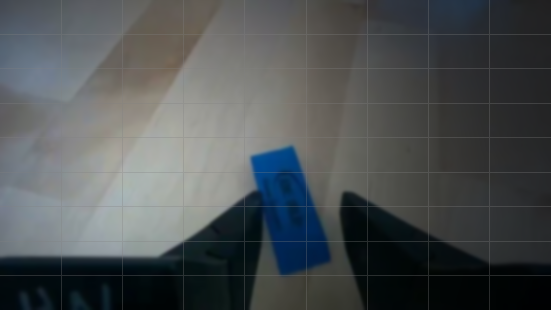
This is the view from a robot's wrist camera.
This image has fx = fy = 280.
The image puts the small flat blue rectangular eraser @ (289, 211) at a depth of 4 inches.
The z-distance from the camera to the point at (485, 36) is 7 inches.
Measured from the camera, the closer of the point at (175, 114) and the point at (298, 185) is the point at (298, 185).
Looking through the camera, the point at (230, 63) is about 6 inches away.
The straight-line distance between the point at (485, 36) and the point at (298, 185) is 6 inches.
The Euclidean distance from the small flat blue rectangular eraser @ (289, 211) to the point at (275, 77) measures 3 inches.
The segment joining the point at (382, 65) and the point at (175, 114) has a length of 5 inches.
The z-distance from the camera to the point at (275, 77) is 6 inches.
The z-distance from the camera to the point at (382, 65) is 6 inches.
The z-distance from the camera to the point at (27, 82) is 6 inches.
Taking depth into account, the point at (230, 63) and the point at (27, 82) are 5 inches apart.
